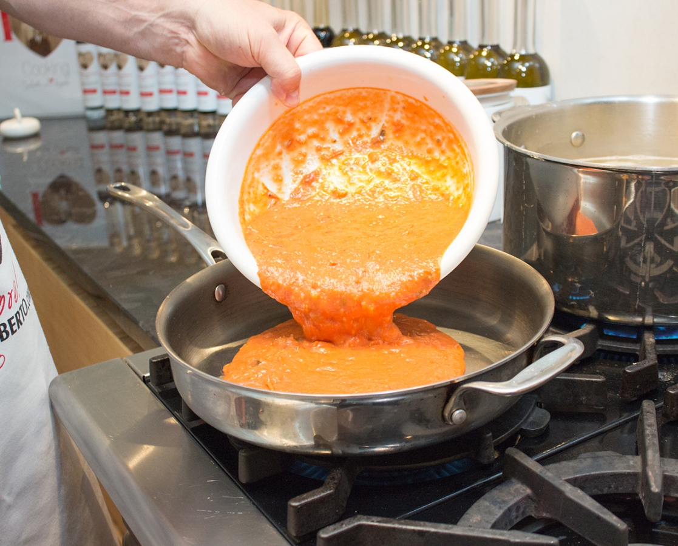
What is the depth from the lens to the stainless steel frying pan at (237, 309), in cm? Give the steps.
Edge pixels: (110, 188), (581, 354)
Physical size parallel to the image plane ≈ 39.8 cm
Size in pixels = sqrt((581 - 110)^2 + (354 - 188)^2) = 499 px
Focal length ≈ 640 px
Depth = focal length * physical size / size in pixels = 640 * 39.8 / 499 = 51.0 cm
